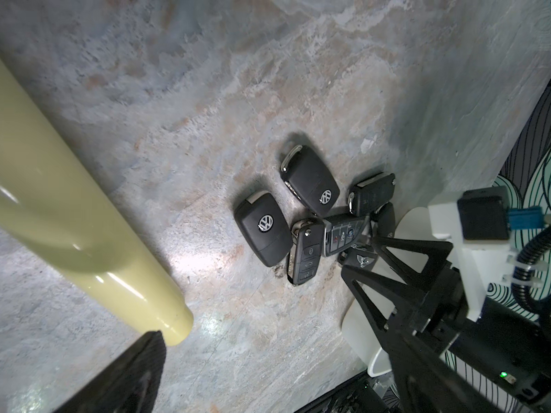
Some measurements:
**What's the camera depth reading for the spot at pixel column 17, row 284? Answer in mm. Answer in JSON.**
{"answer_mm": 114}

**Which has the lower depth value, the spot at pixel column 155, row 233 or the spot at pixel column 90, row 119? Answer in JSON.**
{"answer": "spot at pixel column 90, row 119"}

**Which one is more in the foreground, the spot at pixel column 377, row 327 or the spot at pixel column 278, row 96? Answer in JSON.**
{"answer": "spot at pixel column 278, row 96"}

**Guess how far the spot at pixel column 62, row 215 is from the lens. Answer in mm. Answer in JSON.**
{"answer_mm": 90}

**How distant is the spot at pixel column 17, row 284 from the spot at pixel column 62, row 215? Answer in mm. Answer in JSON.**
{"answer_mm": 61}

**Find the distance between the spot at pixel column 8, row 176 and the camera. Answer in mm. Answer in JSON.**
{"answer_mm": 77}

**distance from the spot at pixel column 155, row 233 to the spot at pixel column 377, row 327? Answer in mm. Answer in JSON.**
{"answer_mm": 213}

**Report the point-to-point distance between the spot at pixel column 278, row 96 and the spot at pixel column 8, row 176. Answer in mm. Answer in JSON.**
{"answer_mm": 137}

